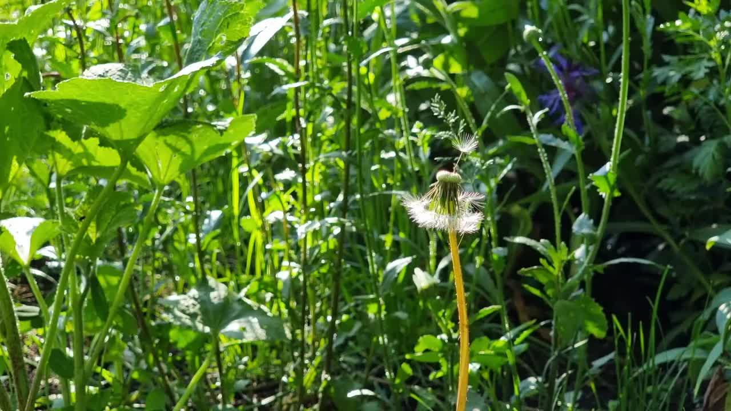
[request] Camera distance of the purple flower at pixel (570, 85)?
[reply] 92.0 cm
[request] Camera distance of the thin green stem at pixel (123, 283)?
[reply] 66.6 cm
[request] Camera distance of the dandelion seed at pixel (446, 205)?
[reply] 57.1 cm
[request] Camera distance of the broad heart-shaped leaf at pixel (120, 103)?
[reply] 61.1 cm
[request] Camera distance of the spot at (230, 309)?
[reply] 76.4 cm
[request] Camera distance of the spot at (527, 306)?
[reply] 102.8 cm
